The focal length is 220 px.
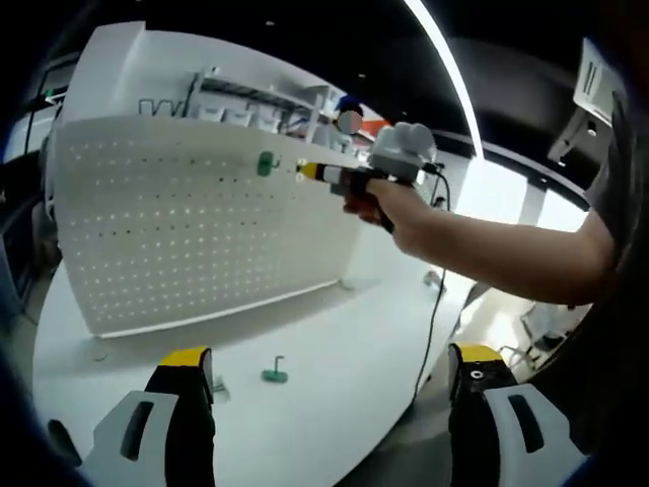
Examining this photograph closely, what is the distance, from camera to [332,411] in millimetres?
273

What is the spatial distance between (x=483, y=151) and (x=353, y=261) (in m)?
5.36

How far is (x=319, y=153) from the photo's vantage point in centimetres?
41.4

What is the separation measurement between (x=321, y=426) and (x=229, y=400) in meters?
0.15

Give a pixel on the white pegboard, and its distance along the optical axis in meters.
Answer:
[183,223], 0.281 meters

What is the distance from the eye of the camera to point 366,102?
3423mm

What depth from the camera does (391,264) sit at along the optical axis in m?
0.94

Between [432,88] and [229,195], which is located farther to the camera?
[432,88]

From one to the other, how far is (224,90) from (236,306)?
99.64 inches

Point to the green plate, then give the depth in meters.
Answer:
(266, 162), 0.341 meters

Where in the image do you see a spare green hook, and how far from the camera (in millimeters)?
[274,371], 316 millimeters

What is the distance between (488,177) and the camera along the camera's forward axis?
3.95m

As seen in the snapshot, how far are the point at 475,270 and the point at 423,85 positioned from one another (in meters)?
3.70

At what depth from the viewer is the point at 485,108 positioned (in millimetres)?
2219

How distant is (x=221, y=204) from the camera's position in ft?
1.04

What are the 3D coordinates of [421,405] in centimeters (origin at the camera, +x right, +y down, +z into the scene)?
(17.6, 29.6, 29.7)

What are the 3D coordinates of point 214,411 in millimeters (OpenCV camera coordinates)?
(-166, 239, 214)

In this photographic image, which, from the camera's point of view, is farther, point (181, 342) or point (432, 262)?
point (181, 342)

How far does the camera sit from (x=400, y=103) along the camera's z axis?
327.7 centimetres
